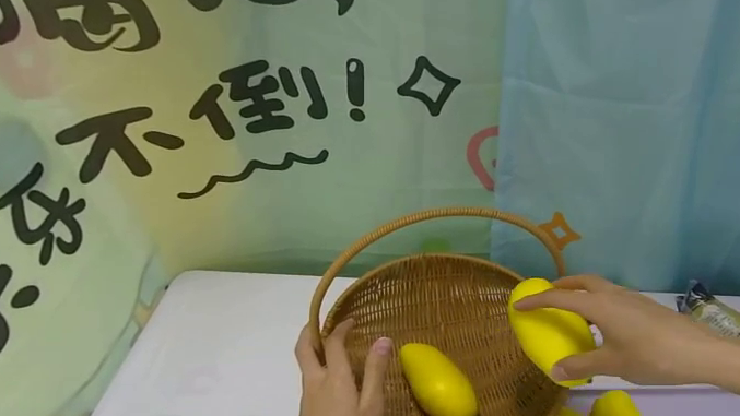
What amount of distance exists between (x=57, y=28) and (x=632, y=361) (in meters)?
0.573

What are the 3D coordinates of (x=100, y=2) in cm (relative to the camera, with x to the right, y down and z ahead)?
(-22.6, -19.7, 53.6)

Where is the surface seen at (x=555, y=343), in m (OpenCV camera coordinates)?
(0.155, 0.129, 0.433)

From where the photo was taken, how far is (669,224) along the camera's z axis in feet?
2.109

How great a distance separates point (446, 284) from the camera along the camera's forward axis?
68.3 cm

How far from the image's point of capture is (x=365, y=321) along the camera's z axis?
635 mm

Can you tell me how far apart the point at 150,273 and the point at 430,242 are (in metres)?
0.368

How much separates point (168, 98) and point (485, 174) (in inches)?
14.46

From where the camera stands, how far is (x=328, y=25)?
1.943 ft

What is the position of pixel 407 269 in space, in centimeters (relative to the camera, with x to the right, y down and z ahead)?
(4.5, 8.4, 66.0)

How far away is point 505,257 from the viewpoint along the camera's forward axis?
772mm

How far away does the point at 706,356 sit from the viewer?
0.985 feet

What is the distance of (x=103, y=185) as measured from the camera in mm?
656

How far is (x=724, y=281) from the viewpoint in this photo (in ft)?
2.382

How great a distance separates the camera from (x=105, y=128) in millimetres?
622
